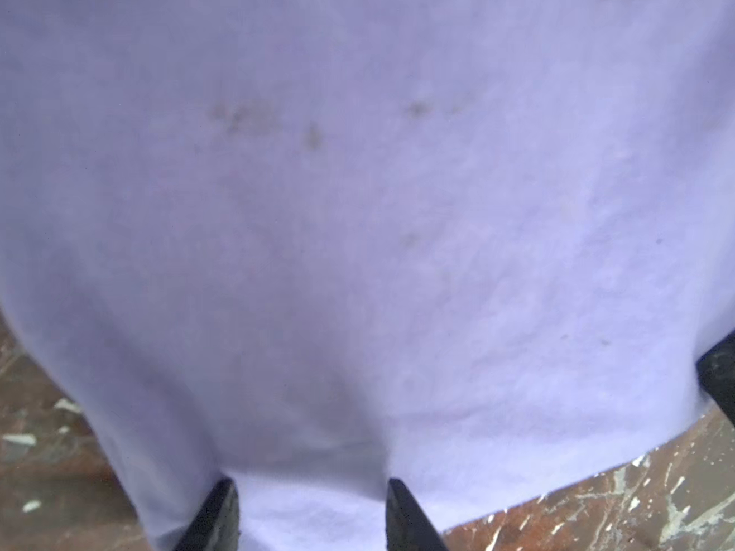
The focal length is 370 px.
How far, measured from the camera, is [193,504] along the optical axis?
0.273 feet

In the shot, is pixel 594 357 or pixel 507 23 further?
pixel 594 357

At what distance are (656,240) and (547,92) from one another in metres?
0.048

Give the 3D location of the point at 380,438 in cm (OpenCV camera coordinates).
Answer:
(0.3, 4.1, 10.2)

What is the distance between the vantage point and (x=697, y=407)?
0.546 feet

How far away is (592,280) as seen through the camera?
0.098 metres

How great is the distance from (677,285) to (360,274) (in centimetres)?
8.6

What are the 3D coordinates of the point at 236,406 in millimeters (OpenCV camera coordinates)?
(-30, 28, 81)

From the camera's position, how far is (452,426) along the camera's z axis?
0.363 ft

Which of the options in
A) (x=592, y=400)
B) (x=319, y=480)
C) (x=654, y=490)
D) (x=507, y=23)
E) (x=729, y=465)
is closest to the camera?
(x=507, y=23)

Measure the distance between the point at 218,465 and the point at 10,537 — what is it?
0.156 ft

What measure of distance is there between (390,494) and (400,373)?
2.6 cm

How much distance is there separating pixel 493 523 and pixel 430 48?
0.500ft

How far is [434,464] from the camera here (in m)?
0.114

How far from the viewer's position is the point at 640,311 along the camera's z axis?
111mm

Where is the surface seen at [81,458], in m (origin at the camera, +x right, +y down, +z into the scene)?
(-0.063, 0.038, 0.072)

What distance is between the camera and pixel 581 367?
0.373ft

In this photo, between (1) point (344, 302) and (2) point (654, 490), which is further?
(2) point (654, 490)

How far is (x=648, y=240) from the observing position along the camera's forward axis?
0.098 metres

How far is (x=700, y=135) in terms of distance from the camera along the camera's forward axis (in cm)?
9.2

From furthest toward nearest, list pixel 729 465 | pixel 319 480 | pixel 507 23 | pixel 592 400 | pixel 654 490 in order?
pixel 729 465 > pixel 654 490 > pixel 592 400 > pixel 319 480 > pixel 507 23

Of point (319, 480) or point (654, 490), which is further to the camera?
point (654, 490)

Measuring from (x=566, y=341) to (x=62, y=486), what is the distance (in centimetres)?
12.5
